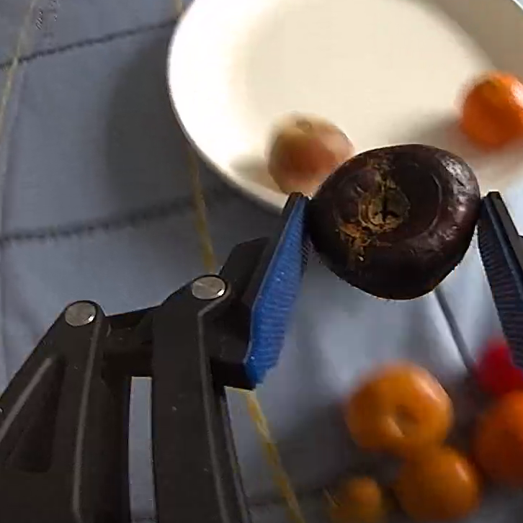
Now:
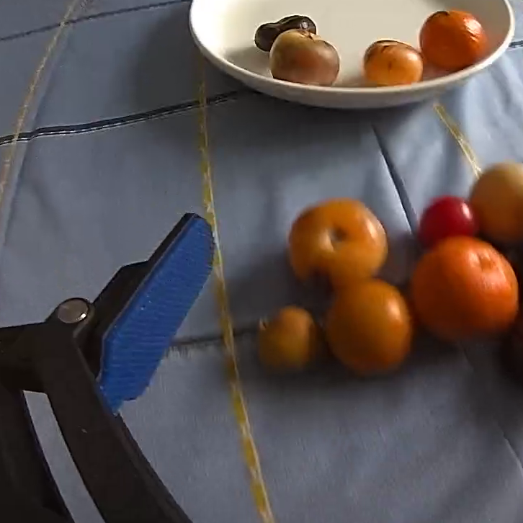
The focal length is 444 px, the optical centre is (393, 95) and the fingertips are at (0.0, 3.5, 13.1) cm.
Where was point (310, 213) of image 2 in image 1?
[368, 389]
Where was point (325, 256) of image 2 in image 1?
[393, 440]
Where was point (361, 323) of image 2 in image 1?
[432, 489]
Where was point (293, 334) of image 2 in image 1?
[367, 506]
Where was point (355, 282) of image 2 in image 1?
[422, 450]
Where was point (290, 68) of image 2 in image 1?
[295, 170]
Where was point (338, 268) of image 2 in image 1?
[407, 447]
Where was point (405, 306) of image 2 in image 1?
[473, 468]
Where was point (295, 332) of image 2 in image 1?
[368, 505]
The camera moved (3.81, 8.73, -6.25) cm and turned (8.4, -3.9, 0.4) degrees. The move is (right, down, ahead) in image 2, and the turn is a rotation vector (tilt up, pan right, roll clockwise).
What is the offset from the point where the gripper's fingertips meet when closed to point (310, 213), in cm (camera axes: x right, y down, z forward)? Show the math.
In image 1: (368, 389)
Lens distortion: too large to triangulate
Estimated depth: about 19.3 cm
Right of the camera: about -3.7 cm
Down from the camera: about 5.3 cm
Offset = (right, down, depth) - fingertips = (-3.7, 5.3, 19.3) - (0.0, 3.5, 13.1) = (-3.7, 1.8, 6.2) cm
Between the fingers? no
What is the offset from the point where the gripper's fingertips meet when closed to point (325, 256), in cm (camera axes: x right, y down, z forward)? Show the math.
In image 1: (393, 440)
Lens distortion: too large to triangulate
Estimated depth: about 17.8 cm
Right of the camera: about -2.9 cm
Down from the camera: about 6.8 cm
Offset = (right, down, depth) - fingertips = (-2.9, 6.8, 17.8) - (0.0, 3.5, 13.1) = (-2.9, 3.3, 4.7) cm
Between the fingers? no
